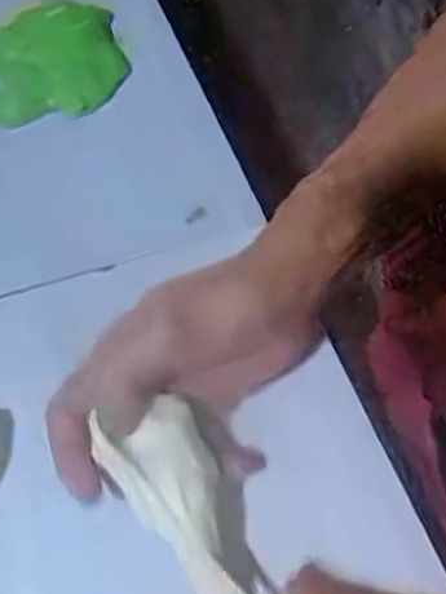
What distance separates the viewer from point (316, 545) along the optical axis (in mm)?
374

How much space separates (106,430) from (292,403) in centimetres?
11.0

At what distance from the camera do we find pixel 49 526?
1.482ft

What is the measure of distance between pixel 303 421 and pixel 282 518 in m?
0.049

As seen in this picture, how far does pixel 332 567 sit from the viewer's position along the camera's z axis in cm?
36.9

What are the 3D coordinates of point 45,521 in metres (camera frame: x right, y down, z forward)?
(-0.104, 0.131, 0.451)

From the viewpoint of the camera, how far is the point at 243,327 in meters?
0.343

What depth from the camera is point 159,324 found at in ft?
1.078

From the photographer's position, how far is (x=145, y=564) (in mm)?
457

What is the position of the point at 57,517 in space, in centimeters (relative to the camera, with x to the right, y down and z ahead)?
(-9.7, 12.9, 45.3)

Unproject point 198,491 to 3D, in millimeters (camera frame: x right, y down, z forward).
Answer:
(-11, 83, 332)

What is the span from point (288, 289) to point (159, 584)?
0.689 feet

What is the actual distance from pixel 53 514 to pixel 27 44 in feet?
1.062

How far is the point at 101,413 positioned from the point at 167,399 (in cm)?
3.0

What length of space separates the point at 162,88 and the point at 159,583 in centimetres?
34.5

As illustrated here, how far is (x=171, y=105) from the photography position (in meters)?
0.581

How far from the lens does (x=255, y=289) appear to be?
1.127ft

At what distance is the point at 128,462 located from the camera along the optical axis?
1.082 ft
